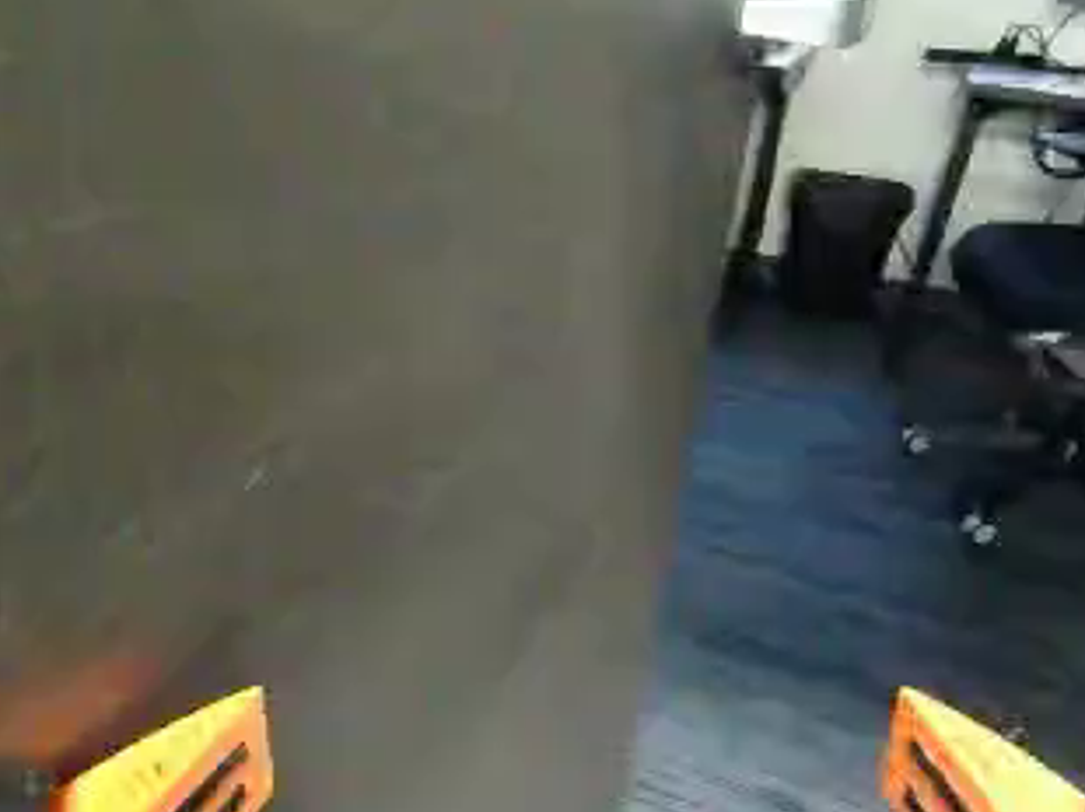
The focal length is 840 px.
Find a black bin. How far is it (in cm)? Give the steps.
Position in the image: (848, 218)
Edges: (833, 313), (853, 178)
Size in the image = sqrt((853 - 833)**2 + (313 - 178)**2) = 136 px
Physical size ~ 41.0 cm
Distance = focal length * physical size / size in the image = 840 * 41.0 / 136 = 253.2 cm
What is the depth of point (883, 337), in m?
2.64
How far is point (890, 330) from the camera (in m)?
2.69
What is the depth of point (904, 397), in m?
2.33
